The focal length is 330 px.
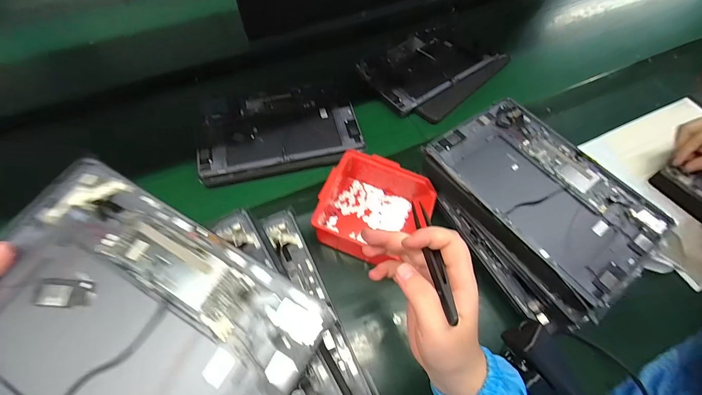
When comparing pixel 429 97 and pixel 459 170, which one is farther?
pixel 429 97

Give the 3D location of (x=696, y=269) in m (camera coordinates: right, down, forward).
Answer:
(0.445, 0.093, 0.430)

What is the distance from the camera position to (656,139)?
1.680 feet

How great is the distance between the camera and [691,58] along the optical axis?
1.961 ft

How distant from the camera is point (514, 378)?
25.3cm

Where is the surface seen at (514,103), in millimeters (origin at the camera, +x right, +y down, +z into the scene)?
(228, -131, 465)

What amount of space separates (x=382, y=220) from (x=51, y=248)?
0.345 meters

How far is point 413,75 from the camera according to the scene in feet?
1.975

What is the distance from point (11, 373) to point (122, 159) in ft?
1.669

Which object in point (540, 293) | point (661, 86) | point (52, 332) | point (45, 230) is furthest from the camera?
point (661, 86)

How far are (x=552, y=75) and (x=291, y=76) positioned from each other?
20.14 inches

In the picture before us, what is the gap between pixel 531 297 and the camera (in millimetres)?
393

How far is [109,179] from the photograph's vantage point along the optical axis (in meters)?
0.291

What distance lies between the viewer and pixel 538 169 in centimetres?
42.1

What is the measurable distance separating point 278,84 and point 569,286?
20.18 inches

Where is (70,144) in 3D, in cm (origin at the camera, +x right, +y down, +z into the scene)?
(-49.3, -9.3, 58.7)

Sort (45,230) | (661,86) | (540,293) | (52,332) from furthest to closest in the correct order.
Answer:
(661,86) > (540,293) > (45,230) > (52,332)

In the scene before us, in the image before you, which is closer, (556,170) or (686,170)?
(556,170)

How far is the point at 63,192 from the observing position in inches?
11.19

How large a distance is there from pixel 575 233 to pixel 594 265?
3.9 cm

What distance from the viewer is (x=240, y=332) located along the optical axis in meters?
0.246

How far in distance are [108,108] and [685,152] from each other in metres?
0.940
